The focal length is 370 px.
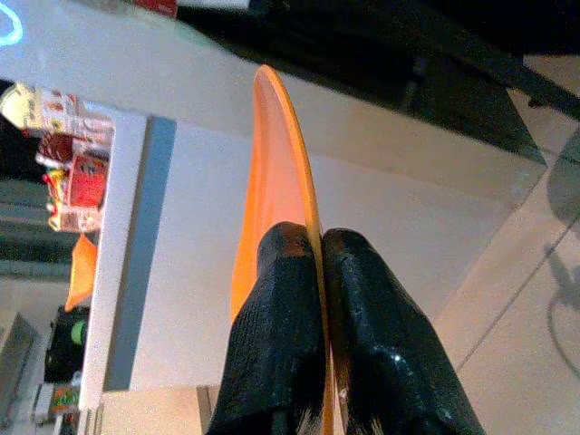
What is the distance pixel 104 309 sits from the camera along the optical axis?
572 mm

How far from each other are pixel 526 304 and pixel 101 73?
2.819 ft

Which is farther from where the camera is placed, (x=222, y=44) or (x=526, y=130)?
(x=526, y=130)

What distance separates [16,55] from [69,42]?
0.053 m

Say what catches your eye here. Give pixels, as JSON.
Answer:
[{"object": "plate", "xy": [275, 180]}]

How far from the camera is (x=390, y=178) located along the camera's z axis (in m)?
0.649

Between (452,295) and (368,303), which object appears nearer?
(368,303)

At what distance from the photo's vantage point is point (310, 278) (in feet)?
0.234

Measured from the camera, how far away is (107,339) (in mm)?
608

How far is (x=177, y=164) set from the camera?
0.508m

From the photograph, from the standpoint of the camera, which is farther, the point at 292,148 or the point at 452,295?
the point at 452,295

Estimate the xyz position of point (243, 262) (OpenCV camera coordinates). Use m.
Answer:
(-0.035, 0.036, 0.277)

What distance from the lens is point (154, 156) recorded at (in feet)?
1.613

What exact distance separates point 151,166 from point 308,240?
0.458 meters

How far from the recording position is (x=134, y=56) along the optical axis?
41.5 centimetres

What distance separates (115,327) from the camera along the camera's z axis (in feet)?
2.014

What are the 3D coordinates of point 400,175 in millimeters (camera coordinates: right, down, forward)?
(195, -68, 652)

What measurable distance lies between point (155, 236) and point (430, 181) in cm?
49.5
